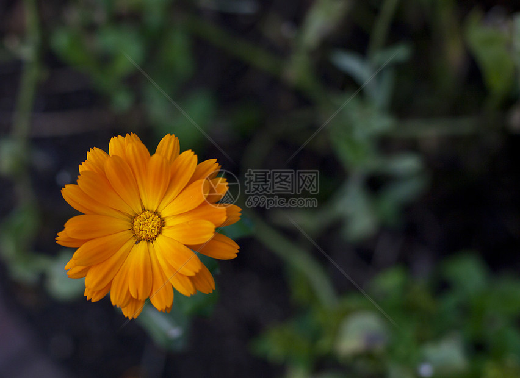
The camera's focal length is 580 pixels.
From this photo, how wide is the yellow disc floret at x=147, y=225? (Unit: centimeters) Answer in a sentence.
The span of the yellow disc floret at x=147, y=225 from edge to edge is 1.1 cm.
Now find how far the yellow disc floret at x=147, y=225 is from the orange petal at x=159, y=284. (Unit: centimeters) Answer in a sentence.
The distance of the orange petal at x=159, y=284 from the yellow disc floret at x=147, y=225 is about 3.1 cm.
Which would the camera see as farther away: the green leaf at x=491, y=55 or the orange petal at x=159, y=284? Answer in a sentence.
Between the green leaf at x=491, y=55 and the orange petal at x=159, y=284, the greater distance from the camera belongs to the green leaf.
